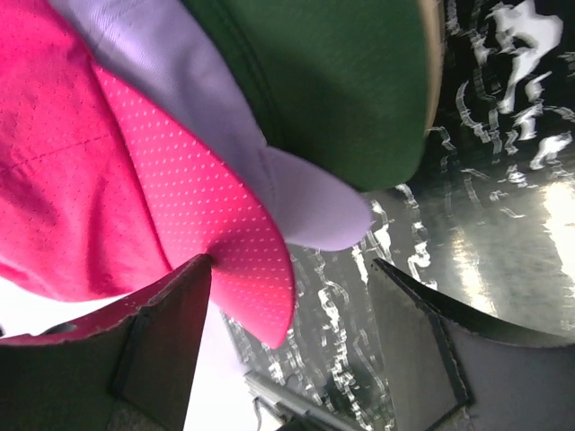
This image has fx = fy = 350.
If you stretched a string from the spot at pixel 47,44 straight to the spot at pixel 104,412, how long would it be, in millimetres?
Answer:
roughly 126 millimeters
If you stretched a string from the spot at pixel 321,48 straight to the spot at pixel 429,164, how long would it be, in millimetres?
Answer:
roughly 148 millimeters
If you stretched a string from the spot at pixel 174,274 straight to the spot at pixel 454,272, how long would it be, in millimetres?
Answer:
roughly 229 millimeters
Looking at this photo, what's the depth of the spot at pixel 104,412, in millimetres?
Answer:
roughly 68 millimeters
